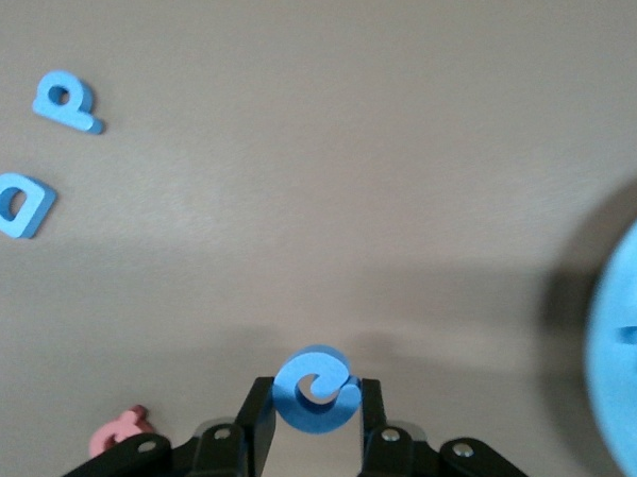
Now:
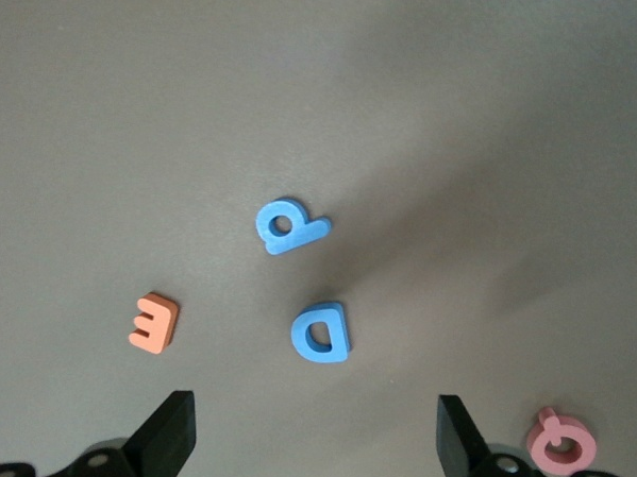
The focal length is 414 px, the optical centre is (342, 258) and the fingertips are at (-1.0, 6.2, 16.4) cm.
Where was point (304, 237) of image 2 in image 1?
[68, 118]
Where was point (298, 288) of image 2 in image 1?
[29, 154]
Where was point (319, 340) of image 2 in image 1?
[13, 208]
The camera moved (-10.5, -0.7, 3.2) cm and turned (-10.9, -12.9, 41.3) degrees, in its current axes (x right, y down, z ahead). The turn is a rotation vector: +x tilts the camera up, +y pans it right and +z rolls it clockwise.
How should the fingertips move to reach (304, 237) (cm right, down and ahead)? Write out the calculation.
Same point in image 1: (68, 118)
Lens distortion: small
With the camera's turn undone = (68, 118) rotated by (10.9, 12.9, -41.3) degrees = (128, 228)
Parallax in x = 128 − 304 = -176 px
Pixels from centre = 128 − 342 = -214 px
Depth = (focal length × move right − pixels from centre × move ahead) ÷ parallax = (414 × (-10.5) − (-214) × 3.2) ÷ (-176) = (-4347 − (-684.8)) ÷ (-176) = -3662.2 ÷ (-176) = 20.8 cm
Right of the camera = (x − centre x) × depth ÷ focal length = (304 − 342) × 20.8 ÷ 414 = -1.9 cm
Down from the camera = (y − centre y) × depth ÷ focal length = (237 − 258) × 20.8 ÷ 414 = -1.1 cm
Offset = (right, down, depth) − fingertips = (-1.9, -1.1, 20.8) − (-1.0, 6.2, 16.4) = (-0.9, -7.3, 4.4) cm
If I closed now, would that point be between the fingertips? no
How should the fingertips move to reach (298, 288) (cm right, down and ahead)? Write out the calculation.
Same point in image 1: (29, 154)
Lens distortion: small
With the camera's turn undone = (29, 154) rotated by (10.9, 12.9, -41.3) degrees = (130, 273)
Parallax in x = 130 − 298 = -168 px
Pixels from centre = 130 − 342 = -212 px
Depth = (focal length × move right − pixels from centre × move ahead) ÷ parallax = (414 × (-10.5) − (-212) × 3.2) ÷ (-168) = (-4347 − (-678.4)) ÷ (-168) = -3668.6 ÷ (-168) = 21.8 cm
Right of the camera = (x − centre x) × depth ÷ focal length = (298 − 342) × 21.8 ÷ 414 = -2.3 cm
Down from the camera = (y − centre y) × depth ÷ focal length = (288 − 258) × 21.8 ÷ 414 = 1.6 cm
Offset = (right, down, depth) − fingertips = (-2.3, 1.6, 21.8) − (-1.0, 6.2, 16.4) = (-1.3, -4.6, 5.4) cm
If I closed now, would that point be between the fingertips? no
